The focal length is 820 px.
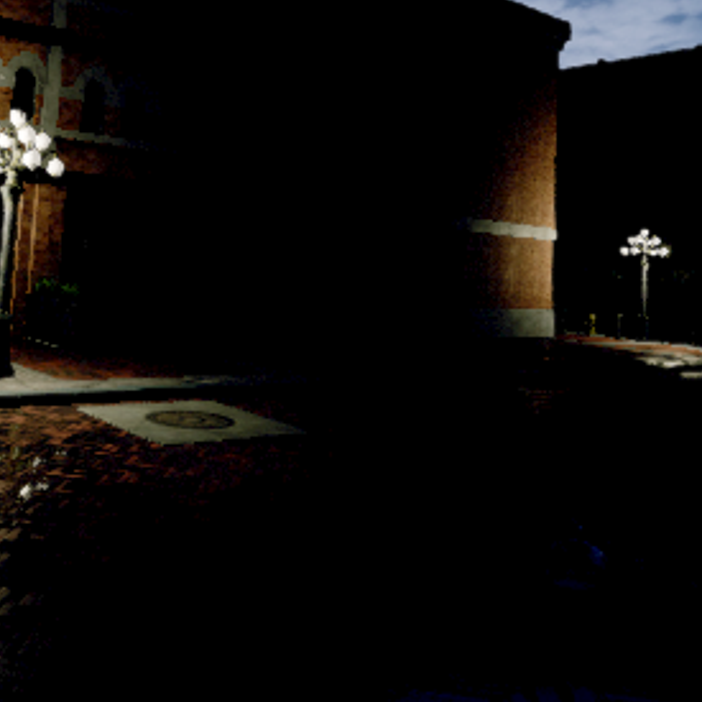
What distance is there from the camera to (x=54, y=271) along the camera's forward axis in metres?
15.9

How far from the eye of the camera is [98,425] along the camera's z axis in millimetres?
9180

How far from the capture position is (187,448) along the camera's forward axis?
8.59 m

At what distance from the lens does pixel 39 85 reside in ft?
49.1

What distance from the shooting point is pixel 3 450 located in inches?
301

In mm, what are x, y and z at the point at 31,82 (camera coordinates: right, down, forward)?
(-6390, -5305, 15035)

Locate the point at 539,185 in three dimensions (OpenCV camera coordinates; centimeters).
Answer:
(600, -549, 2764)

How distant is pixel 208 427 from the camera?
31.5 feet

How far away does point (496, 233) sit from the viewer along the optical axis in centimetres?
2607

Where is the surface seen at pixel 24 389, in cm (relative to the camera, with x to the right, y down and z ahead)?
(-413, 52, 1006)

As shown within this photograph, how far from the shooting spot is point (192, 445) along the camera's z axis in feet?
28.6

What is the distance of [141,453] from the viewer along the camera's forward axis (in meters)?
8.17

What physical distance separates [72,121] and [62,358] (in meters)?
5.44
